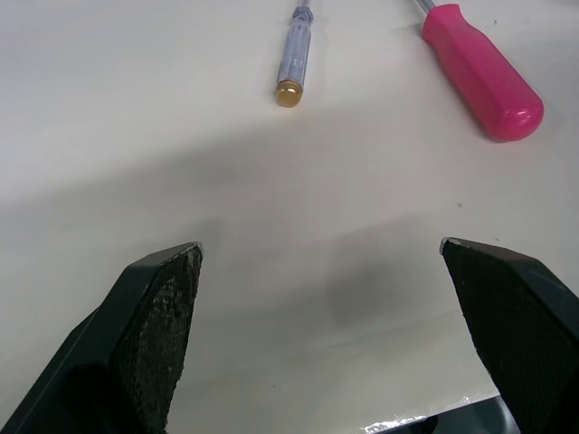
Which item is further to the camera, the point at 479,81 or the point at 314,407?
the point at 479,81

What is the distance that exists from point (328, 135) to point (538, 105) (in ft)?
0.278

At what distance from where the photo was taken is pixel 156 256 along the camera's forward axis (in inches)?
3.35

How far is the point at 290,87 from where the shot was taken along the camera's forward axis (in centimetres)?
15.9

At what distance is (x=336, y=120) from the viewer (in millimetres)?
159

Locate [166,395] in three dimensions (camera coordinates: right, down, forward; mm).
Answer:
(-26, 37, 73)

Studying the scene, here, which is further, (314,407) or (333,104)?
(333,104)

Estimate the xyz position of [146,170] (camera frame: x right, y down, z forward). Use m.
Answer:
(-0.062, -0.019, 0.152)

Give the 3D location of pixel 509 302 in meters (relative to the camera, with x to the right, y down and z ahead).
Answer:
(0.044, 0.018, 0.072)

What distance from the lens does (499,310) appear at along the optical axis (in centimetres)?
7.5

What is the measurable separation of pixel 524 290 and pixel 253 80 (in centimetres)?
14.6

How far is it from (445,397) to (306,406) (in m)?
0.043

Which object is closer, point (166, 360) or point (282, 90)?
point (166, 360)

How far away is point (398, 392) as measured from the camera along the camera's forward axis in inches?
4.38

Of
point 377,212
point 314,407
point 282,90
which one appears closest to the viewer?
point 314,407

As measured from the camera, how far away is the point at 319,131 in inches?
6.16

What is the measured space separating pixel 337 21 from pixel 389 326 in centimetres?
15.8

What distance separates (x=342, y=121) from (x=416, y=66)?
0.050m

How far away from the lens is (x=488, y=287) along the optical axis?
0.079m

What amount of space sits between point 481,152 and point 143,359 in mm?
144

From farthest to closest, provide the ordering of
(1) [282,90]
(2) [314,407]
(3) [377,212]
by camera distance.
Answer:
(1) [282,90]
(3) [377,212]
(2) [314,407]

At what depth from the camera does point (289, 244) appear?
0.432 ft

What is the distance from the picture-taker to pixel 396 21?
18.9cm
